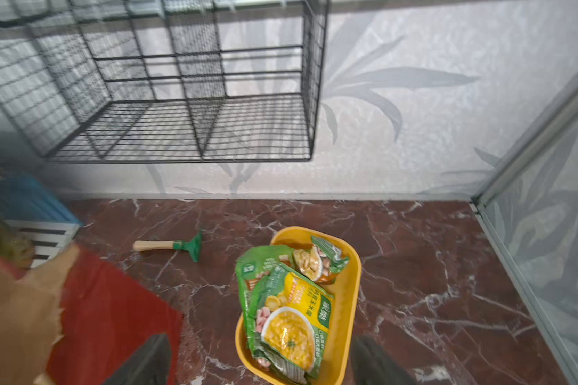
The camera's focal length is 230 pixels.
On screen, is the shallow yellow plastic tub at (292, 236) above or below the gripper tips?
above
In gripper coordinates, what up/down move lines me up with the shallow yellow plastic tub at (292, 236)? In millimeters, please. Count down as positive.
166
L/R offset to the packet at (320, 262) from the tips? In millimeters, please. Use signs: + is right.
106
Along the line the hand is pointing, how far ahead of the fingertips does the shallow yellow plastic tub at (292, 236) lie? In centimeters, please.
34
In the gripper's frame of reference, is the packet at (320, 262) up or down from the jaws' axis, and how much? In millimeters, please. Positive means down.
172
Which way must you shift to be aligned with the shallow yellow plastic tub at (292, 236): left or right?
right
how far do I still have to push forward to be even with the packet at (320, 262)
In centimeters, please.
27
